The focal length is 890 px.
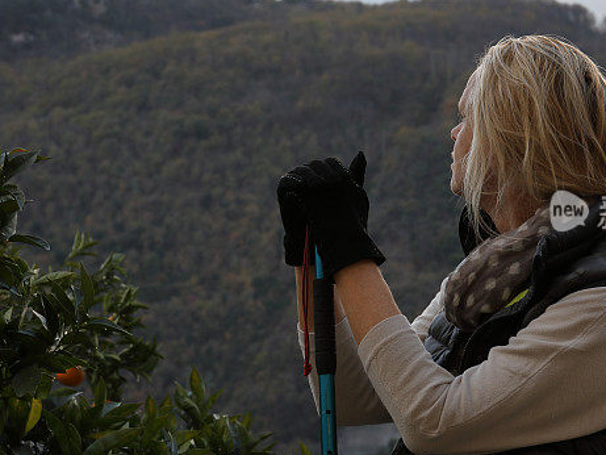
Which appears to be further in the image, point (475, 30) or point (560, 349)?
point (475, 30)

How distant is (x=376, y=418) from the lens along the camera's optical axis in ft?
6.31

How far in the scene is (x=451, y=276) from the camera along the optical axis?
1559mm

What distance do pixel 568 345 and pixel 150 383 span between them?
2341 millimetres

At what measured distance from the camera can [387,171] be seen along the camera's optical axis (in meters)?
20.1

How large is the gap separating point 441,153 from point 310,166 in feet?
60.9

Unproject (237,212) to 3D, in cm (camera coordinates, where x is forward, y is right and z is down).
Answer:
(1928, -143, -33)

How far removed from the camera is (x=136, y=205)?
19.8 m

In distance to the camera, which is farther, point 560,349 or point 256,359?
point 256,359

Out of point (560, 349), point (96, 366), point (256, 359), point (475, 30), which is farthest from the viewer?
point (475, 30)

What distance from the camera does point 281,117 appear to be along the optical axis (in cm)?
2327

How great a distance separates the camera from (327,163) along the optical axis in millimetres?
1519

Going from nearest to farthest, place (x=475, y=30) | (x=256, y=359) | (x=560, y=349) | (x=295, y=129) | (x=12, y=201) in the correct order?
(x=560, y=349)
(x=12, y=201)
(x=256, y=359)
(x=295, y=129)
(x=475, y=30)

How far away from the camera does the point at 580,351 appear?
1273mm

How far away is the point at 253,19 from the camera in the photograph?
3161cm

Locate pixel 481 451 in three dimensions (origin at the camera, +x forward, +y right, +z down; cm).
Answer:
(134, 27, 34)

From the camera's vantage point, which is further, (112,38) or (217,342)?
(112,38)

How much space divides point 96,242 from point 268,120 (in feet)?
65.5

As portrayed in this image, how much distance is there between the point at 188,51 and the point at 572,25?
12.0 meters

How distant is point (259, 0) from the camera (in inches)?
1291

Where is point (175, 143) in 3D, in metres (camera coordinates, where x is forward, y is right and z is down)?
(22.12, -3.18, -2.09)

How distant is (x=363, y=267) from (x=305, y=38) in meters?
26.0

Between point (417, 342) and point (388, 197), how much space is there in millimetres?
17759
